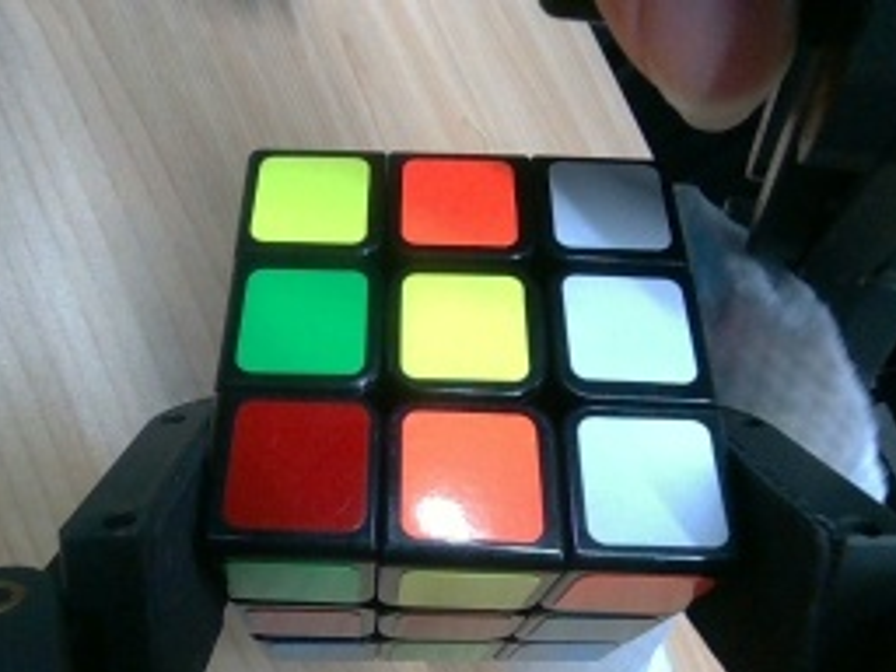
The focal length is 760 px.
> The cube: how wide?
Approximately 1.9in
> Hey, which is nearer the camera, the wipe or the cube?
The cube
